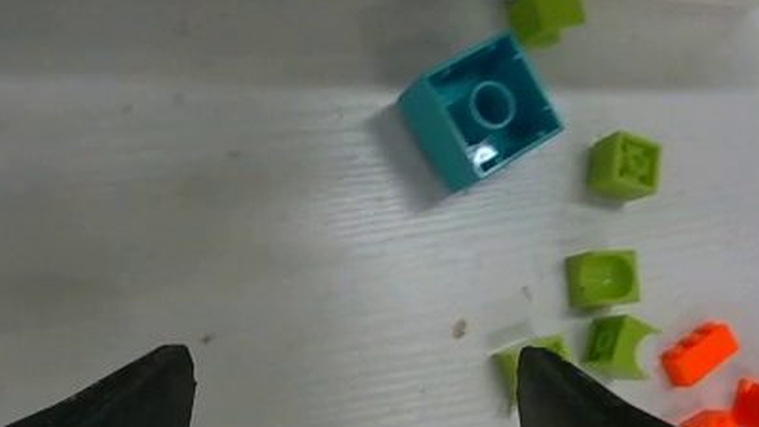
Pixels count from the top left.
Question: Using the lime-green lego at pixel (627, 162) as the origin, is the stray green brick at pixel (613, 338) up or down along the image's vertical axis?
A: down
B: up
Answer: A

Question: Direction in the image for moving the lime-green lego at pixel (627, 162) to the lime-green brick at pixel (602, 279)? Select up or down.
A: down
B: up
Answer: A

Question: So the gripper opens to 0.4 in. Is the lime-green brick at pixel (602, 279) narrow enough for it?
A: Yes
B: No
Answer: B

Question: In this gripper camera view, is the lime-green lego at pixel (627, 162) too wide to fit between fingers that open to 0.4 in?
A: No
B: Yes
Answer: B

